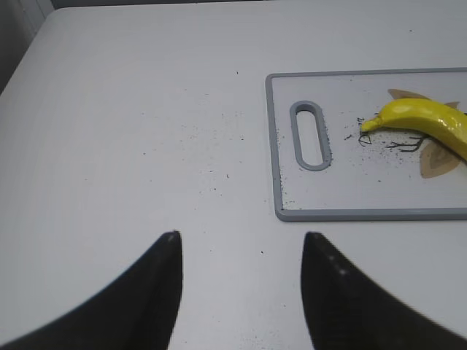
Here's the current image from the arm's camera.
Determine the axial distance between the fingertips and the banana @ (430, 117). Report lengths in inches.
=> 11.5 in
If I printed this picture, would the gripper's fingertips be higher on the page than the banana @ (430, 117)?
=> no
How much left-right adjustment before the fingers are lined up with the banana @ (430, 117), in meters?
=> right: 0.212 m
